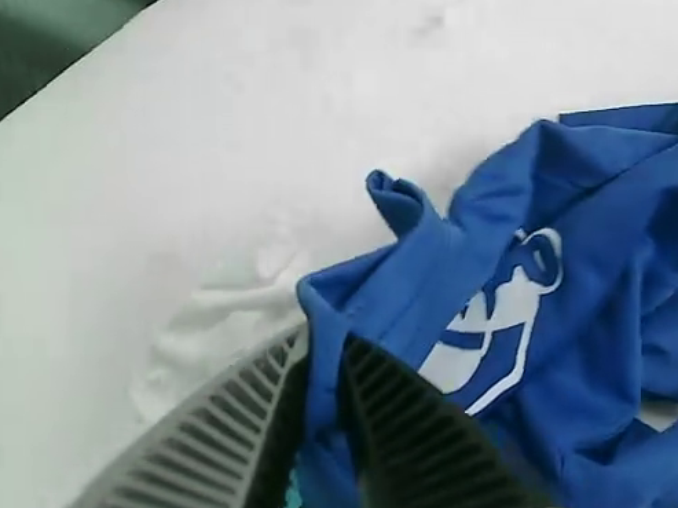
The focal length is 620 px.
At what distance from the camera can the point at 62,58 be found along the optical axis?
80.0 centimetres

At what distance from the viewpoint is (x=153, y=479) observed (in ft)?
0.288

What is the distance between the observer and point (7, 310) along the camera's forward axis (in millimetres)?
430

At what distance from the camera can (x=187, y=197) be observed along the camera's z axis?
0.375 metres

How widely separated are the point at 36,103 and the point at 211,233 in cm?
17.5

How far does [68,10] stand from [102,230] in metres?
0.568

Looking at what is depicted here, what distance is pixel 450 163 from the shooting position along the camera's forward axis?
12.16 inches

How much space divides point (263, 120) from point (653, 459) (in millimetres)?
254

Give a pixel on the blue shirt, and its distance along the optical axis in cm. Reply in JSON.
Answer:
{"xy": [603, 211], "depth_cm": 21.8}

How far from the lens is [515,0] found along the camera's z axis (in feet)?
0.984

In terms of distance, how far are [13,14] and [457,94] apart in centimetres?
67.8

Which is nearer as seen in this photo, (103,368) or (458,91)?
(458,91)

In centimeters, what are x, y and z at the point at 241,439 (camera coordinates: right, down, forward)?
(-1.5, 2.9, 9.9)

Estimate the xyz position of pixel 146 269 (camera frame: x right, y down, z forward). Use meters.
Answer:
(-0.117, 0.009, 0.384)

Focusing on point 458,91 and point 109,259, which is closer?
point 458,91

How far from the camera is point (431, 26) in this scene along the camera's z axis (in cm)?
31.7

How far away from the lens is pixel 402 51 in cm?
32.3
